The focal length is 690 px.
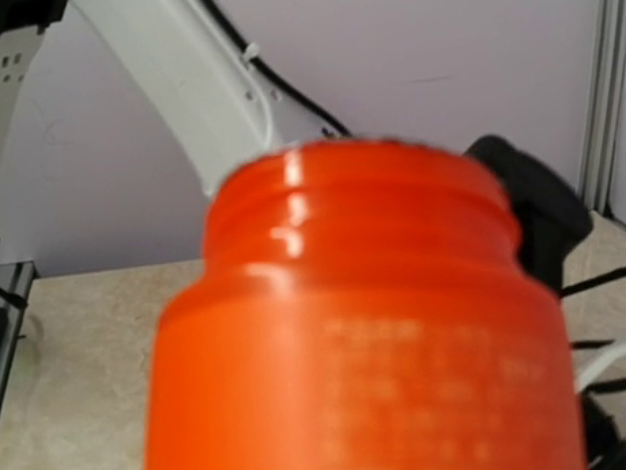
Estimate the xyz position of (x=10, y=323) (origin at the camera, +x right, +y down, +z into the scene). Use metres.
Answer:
(-0.297, 0.086, 0.649)

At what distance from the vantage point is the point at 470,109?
0.838 metres

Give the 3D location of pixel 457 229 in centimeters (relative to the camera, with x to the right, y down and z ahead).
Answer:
(1.6, -0.1, 7.4)

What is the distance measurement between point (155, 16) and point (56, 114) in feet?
1.480

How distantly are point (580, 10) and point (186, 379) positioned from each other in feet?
2.897

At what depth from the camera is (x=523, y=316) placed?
0.224 feet

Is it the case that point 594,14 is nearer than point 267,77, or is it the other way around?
point 267,77

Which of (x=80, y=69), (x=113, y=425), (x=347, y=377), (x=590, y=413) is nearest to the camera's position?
(x=347, y=377)

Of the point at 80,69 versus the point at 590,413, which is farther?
the point at 80,69

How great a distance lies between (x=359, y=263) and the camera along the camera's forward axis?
2.64 inches

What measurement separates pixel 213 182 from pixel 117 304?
38.9 cm

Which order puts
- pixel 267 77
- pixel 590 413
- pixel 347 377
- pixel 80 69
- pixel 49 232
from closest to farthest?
pixel 347 377
pixel 590 413
pixel 267 77
pixel 80 69
pixel 49 232

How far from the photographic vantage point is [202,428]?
0.066 meters

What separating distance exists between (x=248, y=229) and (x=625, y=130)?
899 mm

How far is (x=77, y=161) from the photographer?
2.464 feet

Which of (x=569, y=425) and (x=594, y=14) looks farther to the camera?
(x=594, y=14)

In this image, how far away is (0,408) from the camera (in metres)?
0.539

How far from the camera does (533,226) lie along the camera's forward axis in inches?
11.54

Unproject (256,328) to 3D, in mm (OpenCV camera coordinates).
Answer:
(-5, 9, 66)

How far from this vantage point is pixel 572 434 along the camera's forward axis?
6.8 centimetres

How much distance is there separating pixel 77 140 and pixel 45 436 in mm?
355

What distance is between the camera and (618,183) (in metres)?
0.891

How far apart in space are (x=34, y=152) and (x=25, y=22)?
0.370m
